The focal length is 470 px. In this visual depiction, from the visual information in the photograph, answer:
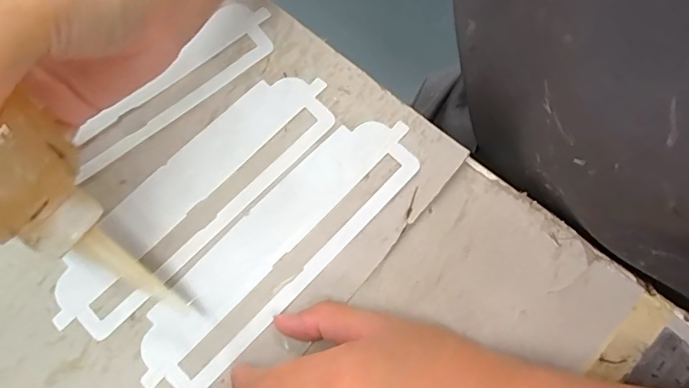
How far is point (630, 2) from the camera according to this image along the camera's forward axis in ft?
0.559

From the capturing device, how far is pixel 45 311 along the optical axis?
0.260m

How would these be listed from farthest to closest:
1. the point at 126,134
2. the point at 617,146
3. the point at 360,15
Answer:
the point at 360,15 > the point at 126,134 > the point at 617,146

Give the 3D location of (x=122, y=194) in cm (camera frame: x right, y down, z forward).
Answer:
(-12.6, 0.0, 27.3)

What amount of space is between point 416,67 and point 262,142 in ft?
3.717

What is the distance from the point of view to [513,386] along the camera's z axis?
8.12 inches

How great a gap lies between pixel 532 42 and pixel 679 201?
0.095 meters

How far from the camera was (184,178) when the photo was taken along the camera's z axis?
0.902ft

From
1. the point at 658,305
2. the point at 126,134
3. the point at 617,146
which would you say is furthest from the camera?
the point at 126,134

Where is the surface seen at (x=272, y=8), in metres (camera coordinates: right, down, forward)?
(-0.045, -0.116, 0.298)

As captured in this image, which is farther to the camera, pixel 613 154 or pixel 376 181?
pixel 376 181

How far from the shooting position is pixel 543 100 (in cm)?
22.1

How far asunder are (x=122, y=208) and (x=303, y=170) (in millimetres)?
104

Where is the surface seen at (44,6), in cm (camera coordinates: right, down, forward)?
(-11.1, -6.9, 18.0)

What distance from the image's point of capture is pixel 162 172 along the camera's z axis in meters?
0.276

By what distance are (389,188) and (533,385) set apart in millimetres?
123

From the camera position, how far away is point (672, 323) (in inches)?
9.64

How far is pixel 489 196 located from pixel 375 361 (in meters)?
0.118

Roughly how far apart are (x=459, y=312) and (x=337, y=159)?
0.109 metres

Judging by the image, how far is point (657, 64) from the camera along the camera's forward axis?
168mm

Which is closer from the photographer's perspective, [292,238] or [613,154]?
[613,154]

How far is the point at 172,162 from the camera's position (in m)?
0.277

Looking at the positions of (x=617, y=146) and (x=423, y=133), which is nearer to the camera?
(x=617, y=146)
